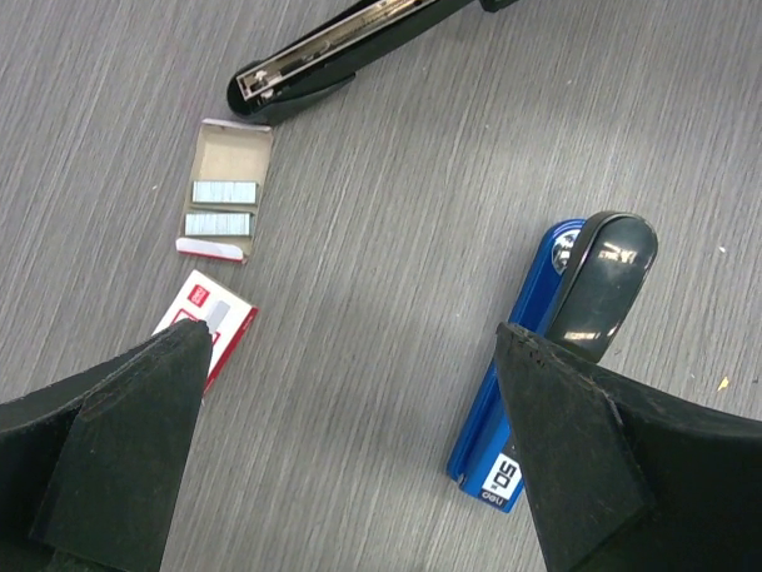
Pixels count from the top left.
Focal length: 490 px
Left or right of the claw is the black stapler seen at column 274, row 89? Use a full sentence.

With respect to the fingers, the black stapler seen at column 274, row 89 is located on the left.

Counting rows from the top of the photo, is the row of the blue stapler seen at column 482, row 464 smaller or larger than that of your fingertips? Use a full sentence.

The row number is larger for the blue stapler seen at column 482, row 464.

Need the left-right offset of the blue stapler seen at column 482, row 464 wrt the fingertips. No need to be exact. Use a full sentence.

Lining my fingers up with the blue stapler seen at column 482, row 464 takes a sideways move of 6 cm right.

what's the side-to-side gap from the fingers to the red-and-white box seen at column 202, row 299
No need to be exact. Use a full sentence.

In the left-right direction, the red-and-white box seen at column 202, row 299 is displaced from the claw by 8 cm left.

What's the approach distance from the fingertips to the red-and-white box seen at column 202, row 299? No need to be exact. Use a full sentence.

Ignoring sideways offset, the red-and-white box seen at column 202, row 299 is ahead of the fingertips along the gripper's pointing direction by 7 cm.

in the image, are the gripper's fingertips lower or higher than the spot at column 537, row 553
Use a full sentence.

In the image, the gripper's fingertips appear higher than the spot at column 537, row 553.

